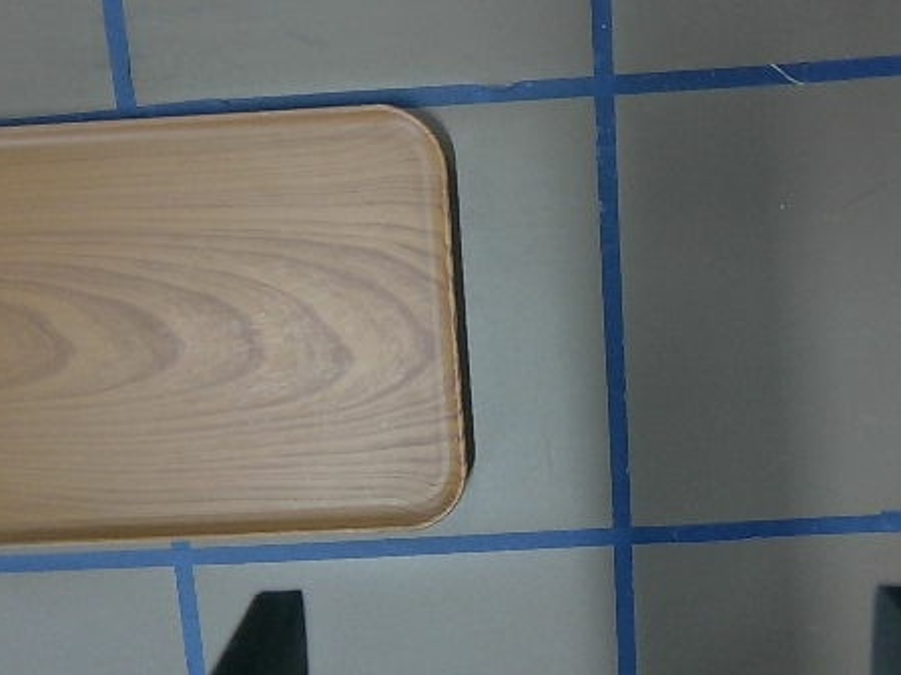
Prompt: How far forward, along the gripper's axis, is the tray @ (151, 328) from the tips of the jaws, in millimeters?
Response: 332 millimeters.

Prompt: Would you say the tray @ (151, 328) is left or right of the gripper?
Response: Left.

